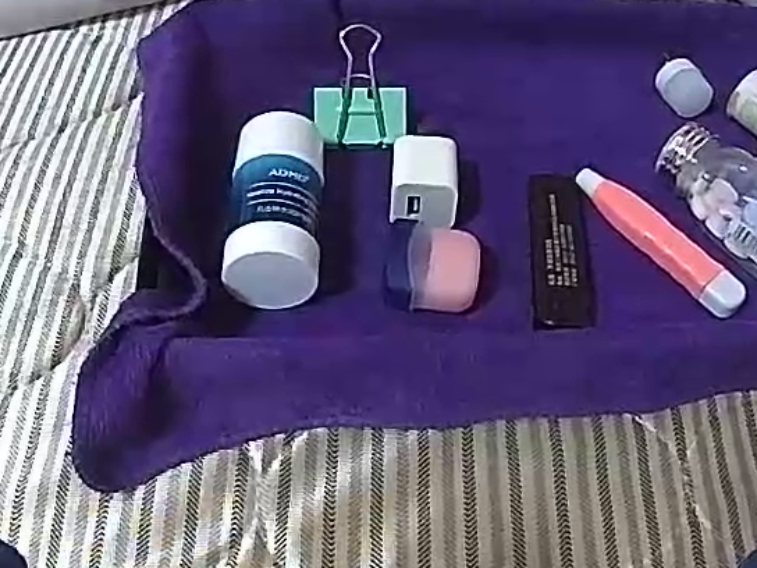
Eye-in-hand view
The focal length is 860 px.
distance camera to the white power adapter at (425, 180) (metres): 0.33
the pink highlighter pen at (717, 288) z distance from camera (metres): 0.32
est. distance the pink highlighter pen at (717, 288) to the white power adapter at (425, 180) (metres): 0.12
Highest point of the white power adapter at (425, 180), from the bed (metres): 0.03
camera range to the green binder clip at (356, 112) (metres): 0.37
